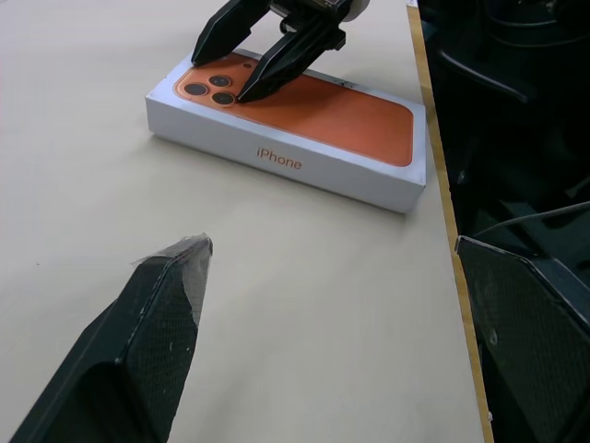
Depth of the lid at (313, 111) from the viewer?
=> Its depth is about 23.7 centimeters.
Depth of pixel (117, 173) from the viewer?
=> Its depth is about 20.0 centimeters.
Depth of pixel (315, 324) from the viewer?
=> Its depth is about 17.2 centimeters.
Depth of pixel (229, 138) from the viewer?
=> Its depth is about 21.7 centimeters.
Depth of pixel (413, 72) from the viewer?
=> Its depth is about 34.5 centimeters.
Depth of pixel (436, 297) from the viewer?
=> Its depth is about 19.7 centimeters.
